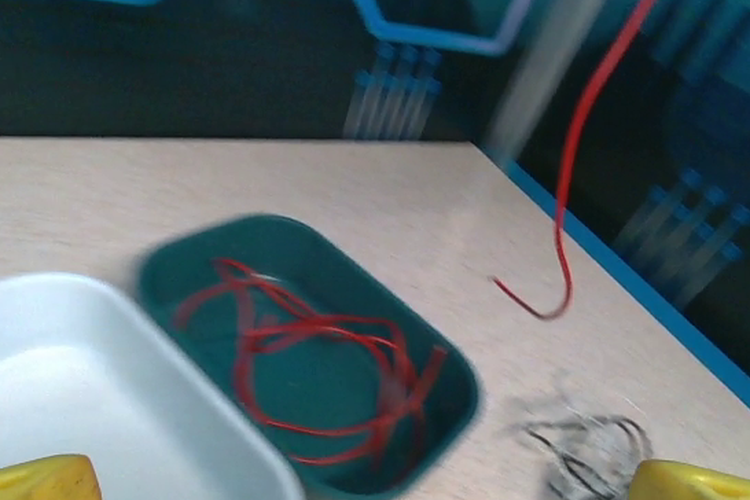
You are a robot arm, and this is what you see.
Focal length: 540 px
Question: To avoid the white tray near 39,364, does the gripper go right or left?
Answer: right

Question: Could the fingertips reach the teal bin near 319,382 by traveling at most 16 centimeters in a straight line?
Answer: No.

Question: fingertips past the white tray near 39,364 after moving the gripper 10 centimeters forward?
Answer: No.

